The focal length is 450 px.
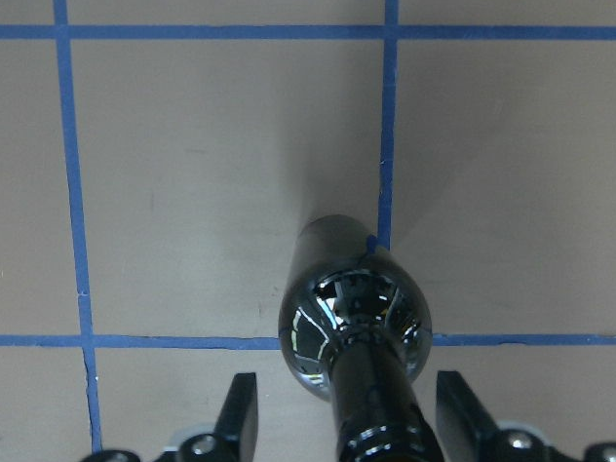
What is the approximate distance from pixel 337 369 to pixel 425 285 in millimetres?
219

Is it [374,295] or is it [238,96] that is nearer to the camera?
[374,295]

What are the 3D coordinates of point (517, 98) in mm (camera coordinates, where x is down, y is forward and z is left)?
(-99, 337, -157)

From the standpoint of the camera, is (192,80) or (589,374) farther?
(589,374)

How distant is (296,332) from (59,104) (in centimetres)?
26.8

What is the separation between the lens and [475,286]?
364mm

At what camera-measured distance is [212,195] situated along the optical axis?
349mm

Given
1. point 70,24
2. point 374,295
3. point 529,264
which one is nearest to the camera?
point 374,295

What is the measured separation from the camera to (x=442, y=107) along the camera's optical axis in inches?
13.30

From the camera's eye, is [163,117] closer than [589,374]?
Yes

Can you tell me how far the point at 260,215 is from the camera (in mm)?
352

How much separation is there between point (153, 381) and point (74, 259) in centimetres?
11.8

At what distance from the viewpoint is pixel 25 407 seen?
0.381 metres

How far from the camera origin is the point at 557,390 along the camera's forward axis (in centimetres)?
38.0

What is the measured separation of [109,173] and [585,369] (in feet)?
1.375

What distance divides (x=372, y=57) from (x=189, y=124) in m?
0.145

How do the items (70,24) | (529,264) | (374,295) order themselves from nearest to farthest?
1. (374,295)
2. (70,24)
3. (529,264)

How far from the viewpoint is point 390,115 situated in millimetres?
339

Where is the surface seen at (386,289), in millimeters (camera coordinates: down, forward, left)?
(25, 192, -33)

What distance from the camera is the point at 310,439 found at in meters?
0.387

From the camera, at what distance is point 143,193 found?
34.9cm

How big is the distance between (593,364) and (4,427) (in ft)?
1.646

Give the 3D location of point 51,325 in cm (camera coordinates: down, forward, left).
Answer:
(7.6, 36.7, 20.9)
